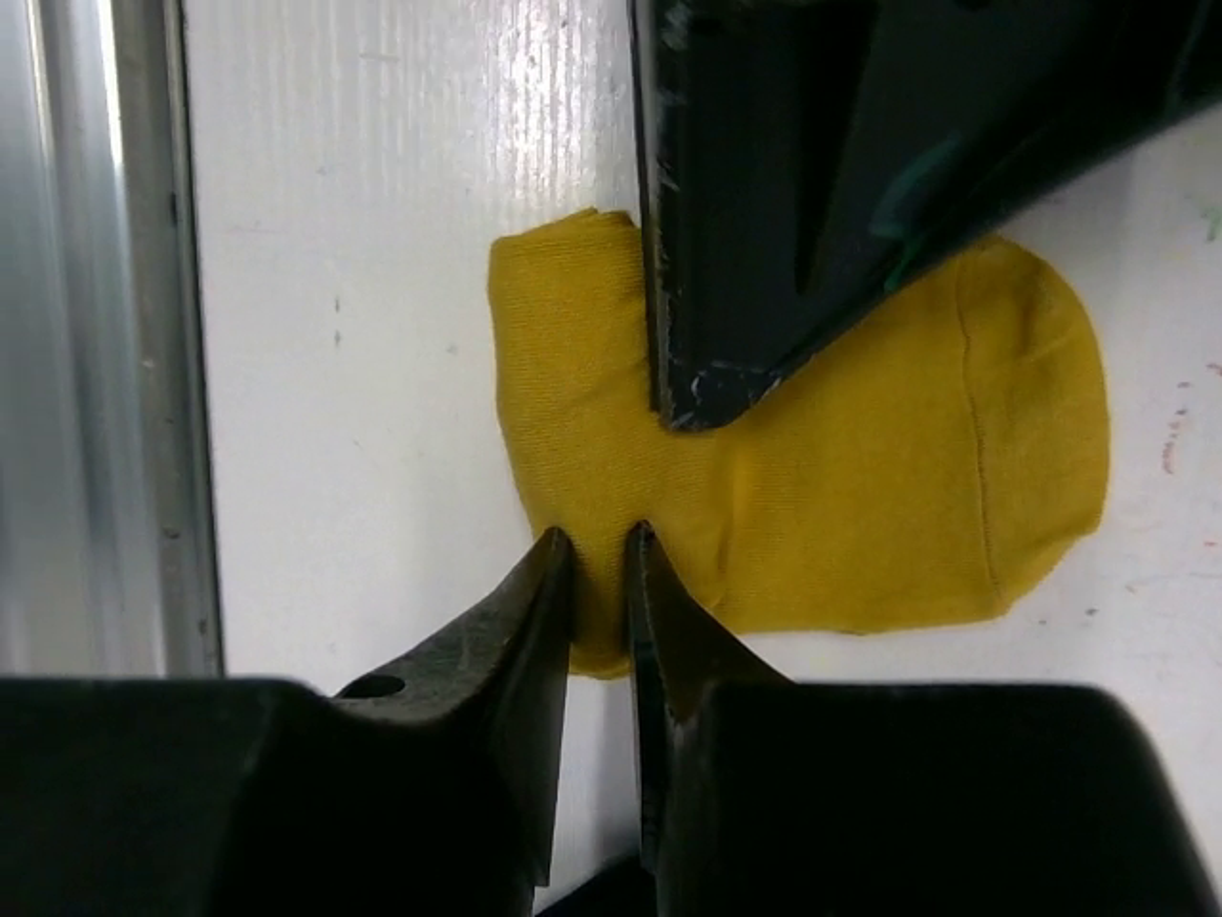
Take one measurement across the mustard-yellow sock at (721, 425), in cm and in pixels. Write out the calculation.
Real size ≈ 11.6 cm
Opposite edges: (509, 458), (1102, 366)
Apparent size = √((1102 - 509)² + (458 - 366)²) = 600 px
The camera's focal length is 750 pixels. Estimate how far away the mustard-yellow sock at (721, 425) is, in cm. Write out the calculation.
Distance from the camera = focal length × real size / apparent size = 750 × 11.6 / 600 = 14.5 cm
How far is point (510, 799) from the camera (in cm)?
7.5
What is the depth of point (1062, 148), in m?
0.10
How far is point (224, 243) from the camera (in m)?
0.17
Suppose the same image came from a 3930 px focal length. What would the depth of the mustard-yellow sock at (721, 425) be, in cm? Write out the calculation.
Distance from the camera = focal length × real size / apparent size = 3930 × 11.6 / 600 = 76.0 cm
